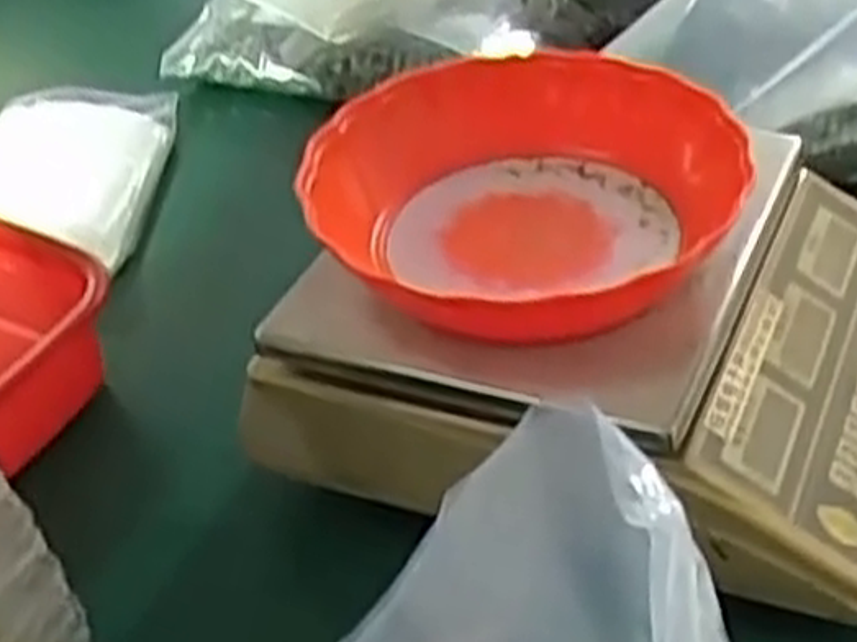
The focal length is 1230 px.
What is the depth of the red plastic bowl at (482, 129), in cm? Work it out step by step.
Opposite edges: (299, 207), (755, 172)
Real span: about 22.4 cm
Span in the image = sqrt((755 - 299)^2 + (207 - 172)^2) = 457 px
Depth = focal length * real span / span in the image = 1230 * 22.4 / 457 = 60.3 cm
